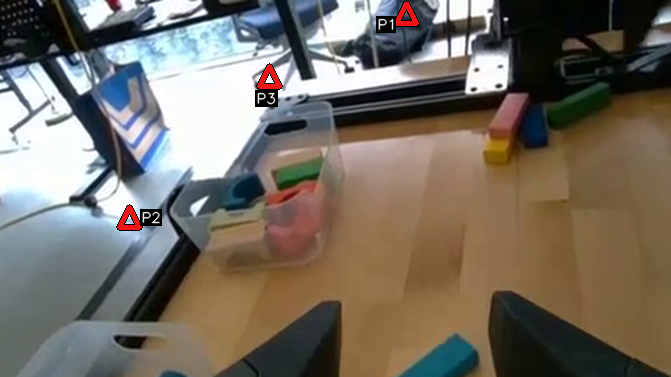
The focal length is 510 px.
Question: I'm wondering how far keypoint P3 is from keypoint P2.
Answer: 4.7 feet

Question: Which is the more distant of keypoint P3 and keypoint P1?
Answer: Keypoint P3

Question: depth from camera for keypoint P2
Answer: 8.1 feet

